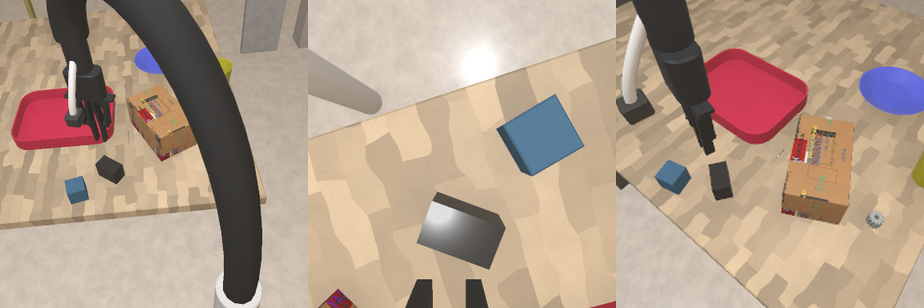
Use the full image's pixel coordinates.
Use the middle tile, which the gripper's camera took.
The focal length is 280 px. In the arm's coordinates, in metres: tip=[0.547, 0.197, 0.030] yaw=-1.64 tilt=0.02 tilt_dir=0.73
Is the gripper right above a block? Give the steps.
Block: at (462, 230)
Spot straight below the gripper: (455, 228)
Error right in the picture ≈ 0.005 m
Error up in the picture ≈ -0.001 m
Picture right, in the arm's axes = (cos(yaw), sin(yaw)) = (cos(-1.64), sin(-1.64)) = (-0.069, -0.998)
Picture up, in the arm's axes = (-sin(yaw), cos(yaw)) = (0.998, -0.069)
Move = error right × picture right + error up × picture up = 0.005 × (-0.069, -0.998) + (-0.001) × (0.998, -0.069) = (-0.001, -0.005) m
Goal = tip + move = (0.547, 0.197) + (-0.001, -0.005) = (0.546, 0.192) m
Distance to move = √((-0.001)² + (-0.005)²) = 0.005 m
Lined up (within 0.02 m)? 0.005 < 0.02, so yes
